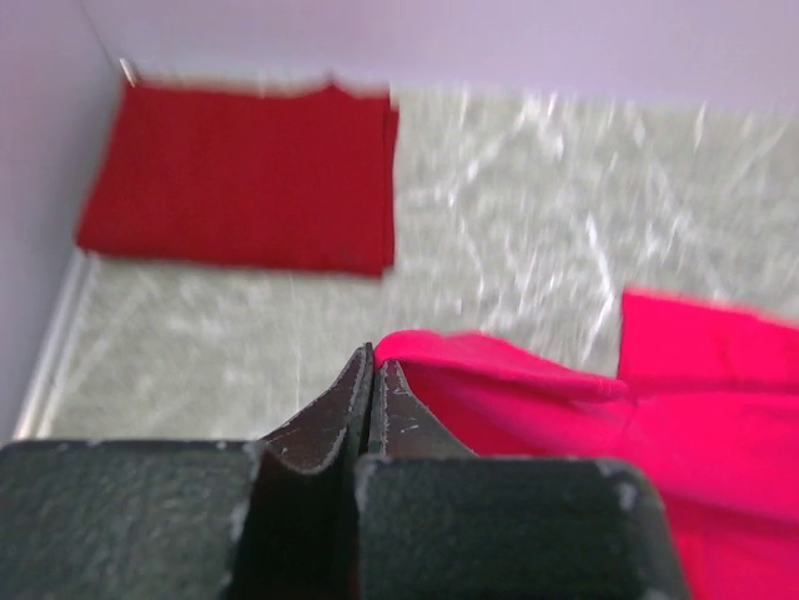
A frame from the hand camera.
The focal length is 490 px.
Looking at the cloth located at [215, 178], how wide is it?
(1) 7 in (2) 10 in
2
Need depth of the cloth located at [215, 178] from the camera.
(1) 18 in (2) 33 in (3) 60 in
1
